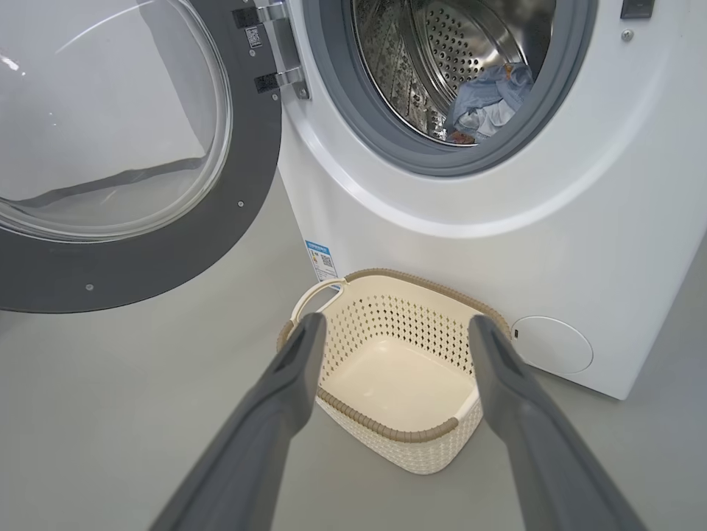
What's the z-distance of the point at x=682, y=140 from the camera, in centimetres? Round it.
Close to 25 cm.
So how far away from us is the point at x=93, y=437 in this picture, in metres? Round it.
It's about 0.59 m away.
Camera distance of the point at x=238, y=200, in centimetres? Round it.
It's about 49 cm away.
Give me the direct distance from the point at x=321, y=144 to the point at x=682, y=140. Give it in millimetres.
Estimated: 418 mm.
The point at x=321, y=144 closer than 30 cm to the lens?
no
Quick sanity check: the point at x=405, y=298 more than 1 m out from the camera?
no
